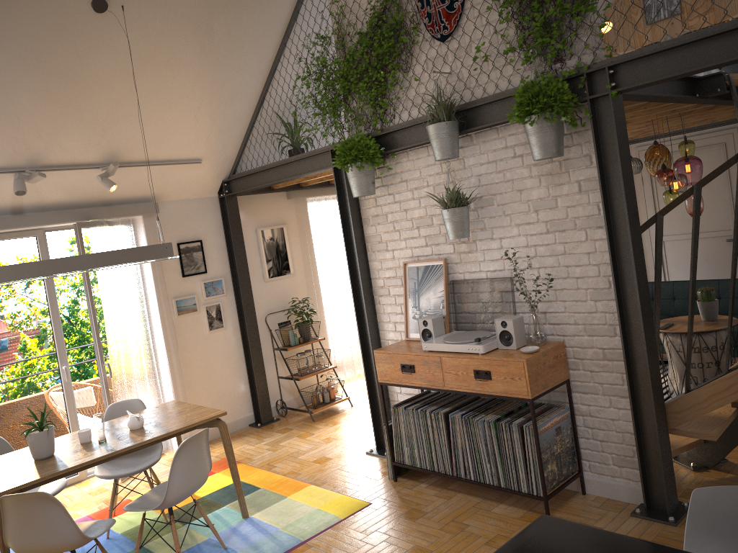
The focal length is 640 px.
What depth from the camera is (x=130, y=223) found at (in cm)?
583

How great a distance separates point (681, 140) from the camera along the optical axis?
774 centimetres

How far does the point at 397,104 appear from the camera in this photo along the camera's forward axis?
4.66 meters

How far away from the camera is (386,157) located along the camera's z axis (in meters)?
4.82

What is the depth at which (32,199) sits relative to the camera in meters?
5.22

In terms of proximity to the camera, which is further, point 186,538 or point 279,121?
point 279,121

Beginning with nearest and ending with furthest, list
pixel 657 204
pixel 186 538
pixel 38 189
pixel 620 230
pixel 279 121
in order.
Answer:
pixel 620 230, pixel 186 538, pixel 38 189, pixel 279 121, pixel 657 204

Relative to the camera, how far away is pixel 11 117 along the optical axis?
4577 millimetres

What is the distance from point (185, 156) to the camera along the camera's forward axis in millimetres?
5838

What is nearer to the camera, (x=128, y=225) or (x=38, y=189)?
(x=38, y=189)

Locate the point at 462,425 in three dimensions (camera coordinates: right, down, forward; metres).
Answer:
(0.59, 1.12, 4.05)

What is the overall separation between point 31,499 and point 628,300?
3.27 m

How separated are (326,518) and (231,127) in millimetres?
3516

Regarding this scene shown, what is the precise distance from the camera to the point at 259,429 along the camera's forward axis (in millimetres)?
6358

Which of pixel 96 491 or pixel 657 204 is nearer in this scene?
pixel 96 491

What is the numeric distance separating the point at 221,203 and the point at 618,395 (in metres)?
4.25

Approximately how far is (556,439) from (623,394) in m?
0.47

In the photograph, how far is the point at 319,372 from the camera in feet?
21.7

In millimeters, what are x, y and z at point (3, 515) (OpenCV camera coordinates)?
(-1832, 1339, 3204)

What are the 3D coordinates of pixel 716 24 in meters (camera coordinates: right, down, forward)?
(3.75, -2.43, 6.88)

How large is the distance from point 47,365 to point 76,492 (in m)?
1.10

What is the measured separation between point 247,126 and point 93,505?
11.4 ft

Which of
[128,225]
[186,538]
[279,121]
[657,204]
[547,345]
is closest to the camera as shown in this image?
[547,345]
